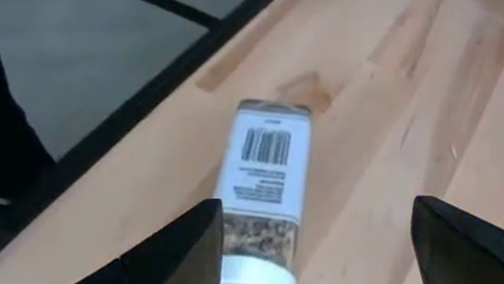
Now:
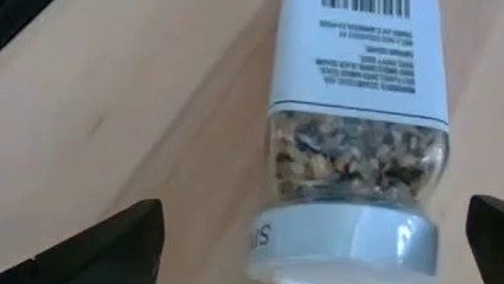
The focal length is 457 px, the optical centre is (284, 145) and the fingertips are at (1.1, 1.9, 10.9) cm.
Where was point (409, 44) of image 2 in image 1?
[283, 178]
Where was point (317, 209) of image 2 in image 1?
[229, 258]
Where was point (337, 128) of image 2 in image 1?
[240, 220]
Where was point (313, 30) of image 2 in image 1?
[235, 171]
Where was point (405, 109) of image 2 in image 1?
[276, 211]
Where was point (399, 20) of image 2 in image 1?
[280, 166]
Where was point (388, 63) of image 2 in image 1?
[270, 188]
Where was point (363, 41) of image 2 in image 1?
[259, 177]
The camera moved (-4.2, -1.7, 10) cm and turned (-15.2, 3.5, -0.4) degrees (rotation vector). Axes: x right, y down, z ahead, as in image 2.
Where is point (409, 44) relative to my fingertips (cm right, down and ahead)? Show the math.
In image 1: (283, 178)
Lens distortion: small
Without the rotation = (283, 178) rotated by (15.2, -3.5, 0.4) degrees = (255, 55)
Parallax in x = 255 - 409 = -154 px
Pixels from centre = 255 - 284 = -29 px
Depth = (focal length * move right - pixels from centre * move ahead) / parallax = (457 * (-4.2) - (-29) * 10) / (-154) = (-1919.4 - (-290)) / (-154) = -1629.4 / (-154) = 10.6 cm
Right of the camera = (x - centre x) * depth / focal length = (409 - 284) * 10.6 / 457 = 2.9 cm
Down from the camera = (y - centre y) * depth / focal length = (44 - 145) * 10.6 / 457 = -2.3 cm
Offset = (right, down, depth) - fingertips = (2.9, -2.3, 10.6) - (1.1, 1.9, 10.9) = (1.8, -4.2, -0.3) cm
Is that point where the fingertips would close? no
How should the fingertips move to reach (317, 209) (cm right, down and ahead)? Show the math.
In image 1: (229, 258)
Lens distortion: small
Without the rotation = (229, 258) rotated by (15.2, -3.5, 0.4) degrees = (202, 134)
Parallax in x = 202 - 317 = -115 px
Pixels from centre = 202 - 284 = -82 px
Depth = (focal length * move right - pixels from centre * move ahead) / parallax = (457 * (-4.2) - (-82) * 10) / (-115) = (-1919.4 - (-820)) / (-115) = -1099.4 / (-115) = 9.6 cm
Right of the camera = (x - centre x) * depth / focal length = (317 - 284) * 9.6 / 457 = 0.7 cm
Down from the camera = (y - centre y) * depth / focal length = (209 - 145) * 9.6 / 457 = 1.3 cm
Offset = (right, down, depth) - fingertips = (0.7, 1.3, 9.6) - (1.1, 1.9, 10.9) = (-0.4, -0.6, -1.3) cm
Is that point where the fingertips would close? yes
